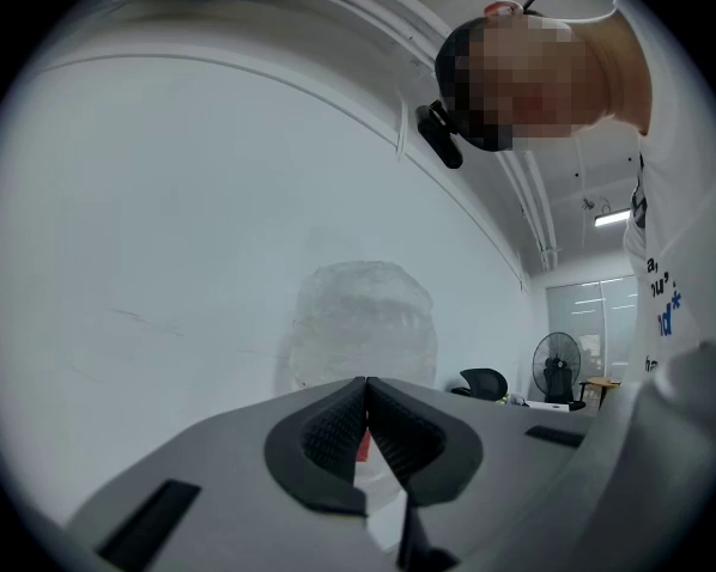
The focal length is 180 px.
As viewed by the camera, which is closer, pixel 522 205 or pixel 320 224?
pixel 320 224

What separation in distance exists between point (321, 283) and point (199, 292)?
26.9 centimetres

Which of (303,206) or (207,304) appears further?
(303,206)

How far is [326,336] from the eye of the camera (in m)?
0.22

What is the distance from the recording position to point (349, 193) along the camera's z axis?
540 millimetres

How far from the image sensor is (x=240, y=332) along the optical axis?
32.2cm

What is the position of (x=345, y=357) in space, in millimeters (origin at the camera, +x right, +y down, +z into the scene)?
(-15, 86, 209)

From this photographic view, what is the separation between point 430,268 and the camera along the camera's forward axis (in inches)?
28.01

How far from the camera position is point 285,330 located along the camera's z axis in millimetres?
372

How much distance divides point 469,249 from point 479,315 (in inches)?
16.12

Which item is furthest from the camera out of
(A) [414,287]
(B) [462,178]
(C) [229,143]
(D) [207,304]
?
(B) [462,178]

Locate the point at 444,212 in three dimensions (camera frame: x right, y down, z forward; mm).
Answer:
(469, -404, 887)

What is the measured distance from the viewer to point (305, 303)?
0.25 m

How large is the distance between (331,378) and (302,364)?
0.158ft

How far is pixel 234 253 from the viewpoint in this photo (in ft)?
1.12

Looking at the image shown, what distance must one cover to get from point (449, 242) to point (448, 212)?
205mm

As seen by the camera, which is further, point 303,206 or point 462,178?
point 462,178

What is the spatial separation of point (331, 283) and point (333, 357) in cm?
9.4

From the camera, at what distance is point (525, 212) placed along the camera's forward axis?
1.52 meters

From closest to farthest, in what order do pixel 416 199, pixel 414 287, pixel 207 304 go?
pixel 414 287 → pixel 207 304 → pixel 416 199

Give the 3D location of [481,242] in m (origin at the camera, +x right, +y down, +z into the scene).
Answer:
(0.924, -0.333, 1.173)

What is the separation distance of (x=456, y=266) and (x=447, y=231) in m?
0.19

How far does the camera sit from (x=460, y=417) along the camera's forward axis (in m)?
0.06
